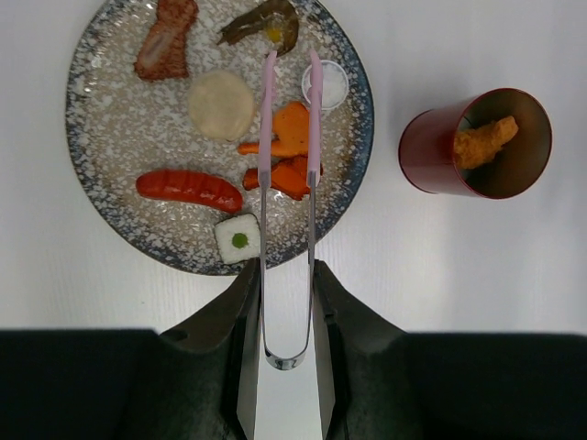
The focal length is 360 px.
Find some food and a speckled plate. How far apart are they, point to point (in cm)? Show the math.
Food: pixel (180, 185), depth ~ 30.8 cm
Speckled plate: pixel (129, 124), depth ~ 32.1 cm
Gap in the image plane ~ 7.6 cm
Depth gap = 32.1 - 30.8 = 1.3 cm
Total distance = sqrt(gap in the image plane**2 + depth gap**2) = sqrt(7.6**2 + 1.3**2) = 7.7 cm
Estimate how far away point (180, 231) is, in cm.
33.8
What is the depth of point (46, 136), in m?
0.319
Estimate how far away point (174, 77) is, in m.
0.314
